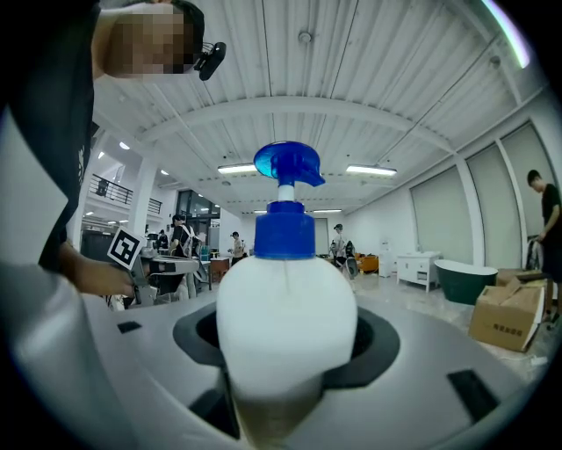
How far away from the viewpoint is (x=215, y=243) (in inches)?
279.16

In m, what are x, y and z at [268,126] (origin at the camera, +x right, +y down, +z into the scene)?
(-0.215, -1.450, 1.676)

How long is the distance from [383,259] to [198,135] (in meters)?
5.452

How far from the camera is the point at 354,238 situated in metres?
5.702

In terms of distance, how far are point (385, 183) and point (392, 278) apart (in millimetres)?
2734

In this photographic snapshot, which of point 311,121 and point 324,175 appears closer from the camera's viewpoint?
point 311,121

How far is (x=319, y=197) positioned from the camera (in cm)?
470.1

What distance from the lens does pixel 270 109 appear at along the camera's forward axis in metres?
1.228

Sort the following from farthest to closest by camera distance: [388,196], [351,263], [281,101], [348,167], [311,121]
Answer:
[388,196], [351,263], [348,167], [311,121], [281,101]

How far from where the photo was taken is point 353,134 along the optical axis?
1759 millimetres

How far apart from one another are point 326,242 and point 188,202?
353.68 inches

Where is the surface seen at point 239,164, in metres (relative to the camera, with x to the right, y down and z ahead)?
(-0.772, -1.064, 2.166)

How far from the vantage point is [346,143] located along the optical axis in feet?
6.526

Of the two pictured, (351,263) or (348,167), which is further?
(351,263)

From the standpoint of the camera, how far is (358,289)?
276.3 centimetres

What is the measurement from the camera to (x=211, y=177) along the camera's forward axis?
3001 millimetres

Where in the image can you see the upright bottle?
(285,321)

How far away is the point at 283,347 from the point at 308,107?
1.864 metres
